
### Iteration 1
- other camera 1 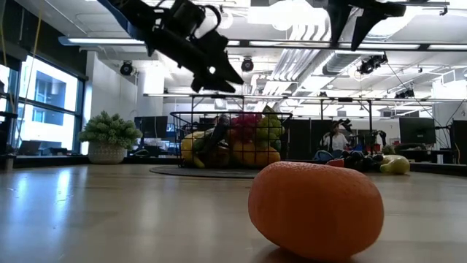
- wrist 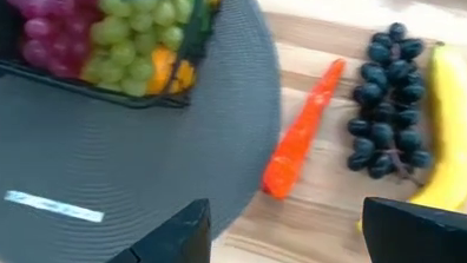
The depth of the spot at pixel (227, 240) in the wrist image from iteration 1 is 14.1 inches.
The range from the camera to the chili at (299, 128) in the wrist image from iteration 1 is 13.7 inches.

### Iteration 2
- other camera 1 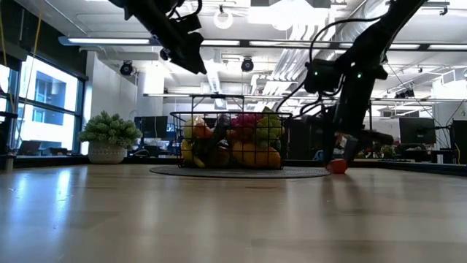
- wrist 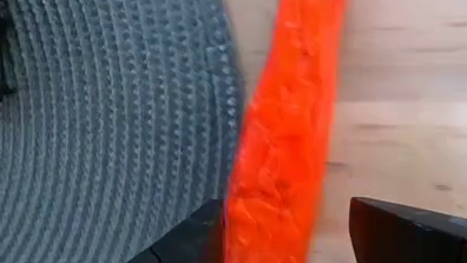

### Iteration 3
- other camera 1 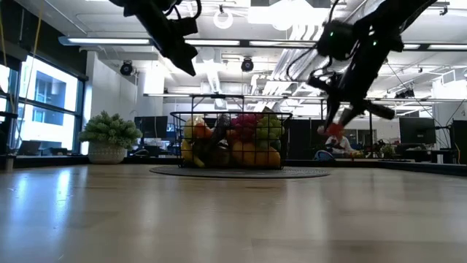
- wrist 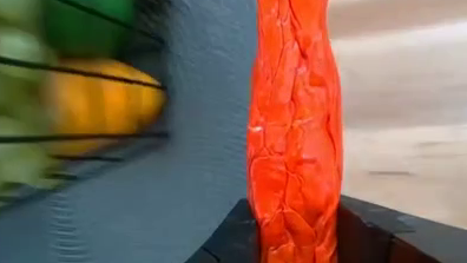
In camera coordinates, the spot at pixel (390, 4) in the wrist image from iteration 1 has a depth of 15.1 inches.
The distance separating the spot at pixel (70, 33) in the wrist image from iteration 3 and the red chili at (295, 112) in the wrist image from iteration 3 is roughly 5.0 inches.
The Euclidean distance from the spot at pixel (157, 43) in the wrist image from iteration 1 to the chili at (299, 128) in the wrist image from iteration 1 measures 5.7 inches.
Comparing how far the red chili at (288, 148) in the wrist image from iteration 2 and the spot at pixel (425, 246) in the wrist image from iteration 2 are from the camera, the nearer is the spot at pixel (425, 246) in the wrist image from iteration 2.
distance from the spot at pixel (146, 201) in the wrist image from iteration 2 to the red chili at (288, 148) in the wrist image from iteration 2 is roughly 2.6 inches
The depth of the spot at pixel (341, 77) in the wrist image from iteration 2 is 5.0 inches.
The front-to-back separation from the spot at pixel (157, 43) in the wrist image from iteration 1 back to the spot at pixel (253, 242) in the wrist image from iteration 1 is 1.9 inches.
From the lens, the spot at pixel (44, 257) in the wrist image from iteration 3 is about 10.9 inches away.
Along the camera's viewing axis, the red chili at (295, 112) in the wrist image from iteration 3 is 3.4 inches out.
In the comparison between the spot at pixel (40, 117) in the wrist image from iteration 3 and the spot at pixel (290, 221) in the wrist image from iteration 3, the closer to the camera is the spot at pixel (290, 221) in the wrist image from iteration 3.
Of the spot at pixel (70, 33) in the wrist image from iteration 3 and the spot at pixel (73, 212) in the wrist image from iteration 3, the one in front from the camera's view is the spot at pixel (70, 33) in the wrist image from iteration 3.
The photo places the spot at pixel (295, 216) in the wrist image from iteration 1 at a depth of 14.0 inches.
